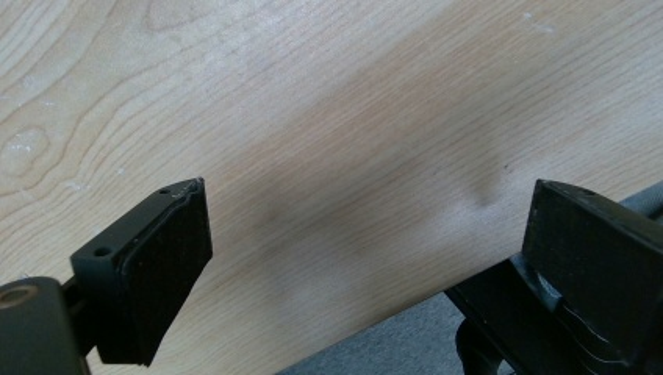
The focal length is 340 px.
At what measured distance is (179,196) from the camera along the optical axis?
0.265 ft

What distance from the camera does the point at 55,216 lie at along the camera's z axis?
0.14 metres

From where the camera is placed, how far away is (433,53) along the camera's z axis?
0.10 meters

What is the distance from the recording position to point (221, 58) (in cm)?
10.8

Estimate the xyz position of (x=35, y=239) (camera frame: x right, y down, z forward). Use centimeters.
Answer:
(-12.6, 2.2, 14.3)

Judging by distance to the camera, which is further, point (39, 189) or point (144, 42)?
point (39, 189)

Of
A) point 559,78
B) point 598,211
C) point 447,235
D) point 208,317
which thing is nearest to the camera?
point 598,211

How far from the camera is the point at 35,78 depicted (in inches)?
4.61

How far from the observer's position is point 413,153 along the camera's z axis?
0.11 meters

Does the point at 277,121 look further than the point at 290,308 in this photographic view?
No

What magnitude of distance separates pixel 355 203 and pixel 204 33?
2.94 inches

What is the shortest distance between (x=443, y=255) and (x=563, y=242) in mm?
51

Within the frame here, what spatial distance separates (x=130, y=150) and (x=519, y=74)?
0.439 feet

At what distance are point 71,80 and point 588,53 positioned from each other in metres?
0.17

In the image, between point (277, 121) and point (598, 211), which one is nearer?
point (598, 211)

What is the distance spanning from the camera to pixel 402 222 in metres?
0.12

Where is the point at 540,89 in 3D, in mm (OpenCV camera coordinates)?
(63, -30, 102)

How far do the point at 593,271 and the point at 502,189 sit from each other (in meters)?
0.05

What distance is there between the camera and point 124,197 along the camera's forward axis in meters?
0.13

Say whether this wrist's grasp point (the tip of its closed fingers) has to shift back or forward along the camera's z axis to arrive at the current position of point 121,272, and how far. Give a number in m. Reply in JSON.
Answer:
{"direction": "back", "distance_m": 0.054}

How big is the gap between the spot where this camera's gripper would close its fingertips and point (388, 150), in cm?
2.2

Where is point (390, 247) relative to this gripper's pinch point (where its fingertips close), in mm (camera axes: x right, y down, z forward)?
(12, 15, 14)

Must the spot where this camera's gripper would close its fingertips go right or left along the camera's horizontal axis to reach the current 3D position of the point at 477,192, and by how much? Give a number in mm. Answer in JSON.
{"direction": "right", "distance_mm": 41}

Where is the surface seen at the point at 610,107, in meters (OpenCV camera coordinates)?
(0.085, -0.025, 0.102)

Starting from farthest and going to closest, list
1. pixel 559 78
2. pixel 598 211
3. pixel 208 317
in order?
pixel 208 317 → pixel 559 78 → pixel 598 211

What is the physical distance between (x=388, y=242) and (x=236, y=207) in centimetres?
5.9

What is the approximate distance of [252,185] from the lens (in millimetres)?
124
